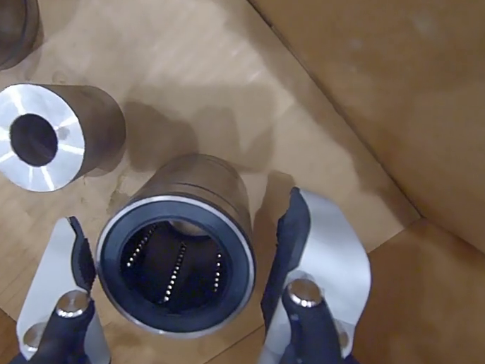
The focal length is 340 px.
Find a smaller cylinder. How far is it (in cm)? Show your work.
Pixel: (46, 136)
Endpoints: (51, 190), (56, 85)
Apparent span = sqrt((56 - 51)^2 + (190 - 85)^2) = 105 px
Physical span: about 3.6 cm
Depth = focal length * physical span / apparent span = 340 * 3.6 / 105 = 11.7 cm
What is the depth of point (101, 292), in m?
0.192
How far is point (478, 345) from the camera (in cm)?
9.7
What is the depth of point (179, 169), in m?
0.123
